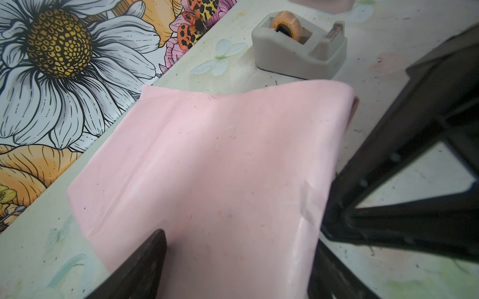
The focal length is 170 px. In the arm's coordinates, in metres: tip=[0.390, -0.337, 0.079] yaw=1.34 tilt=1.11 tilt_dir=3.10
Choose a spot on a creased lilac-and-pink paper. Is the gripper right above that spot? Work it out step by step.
Creased lilac-and-pink paper: pixel (215, 168)
Where the gripper would land: (232, 241)
Gap right in the picture: about -0.006 m
Gap up in the picture: about 0.037 m
Picture right, in the arm's axes = (cos(yaw), sin(yaw)) = (cos(1.34), sin(1.34)) = (0.229, 0.973)
Picture up, in the arm's axes = (-sin(yaw), cos(yaw)) = (-0.973, 0.229)
Move = gap right * picture right + gap up * picture up = -0.006 * (0.229, 0.973) + 0.037 * (-0.973, 0.229) = (-0.037, 0.003) m
Target = tip + move = (0.390, -0.337) + (-0.037, 0.003) = (0.353, -0.334) m
Length of the move = sqrt((-0.037)^2 + 0.003^2) = 0.037 m
Lined up (within 0.02 m)? 0.037 >= 0.02, so no
